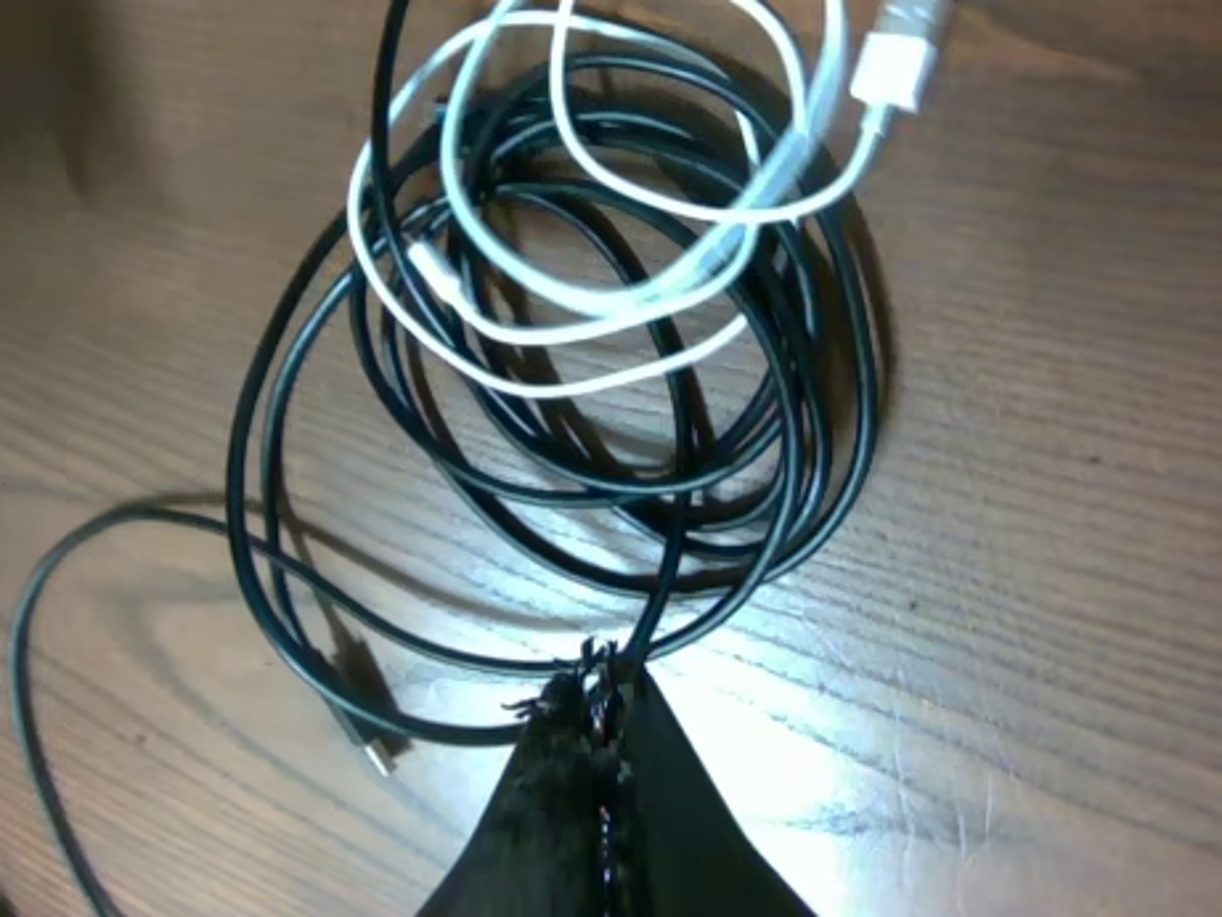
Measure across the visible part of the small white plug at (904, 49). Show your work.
True size ≈ 1.6 cm
Opposite edges: (868, 37), (933, 59)
Size in pixels = √((933 - 868)² + (59 - 37)²) = 69 px
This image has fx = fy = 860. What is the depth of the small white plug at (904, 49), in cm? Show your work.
Depth = focal length · true size / size in pixels = 860 · 1.6 / 69 = 19.9 cm
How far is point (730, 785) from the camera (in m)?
0.24
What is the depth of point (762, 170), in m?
0.21
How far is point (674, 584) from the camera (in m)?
0.23
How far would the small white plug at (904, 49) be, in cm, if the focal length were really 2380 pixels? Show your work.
Depth = focal length · true size / size in pixels = 2380 · 1.6 / 69 = 55.2 cm
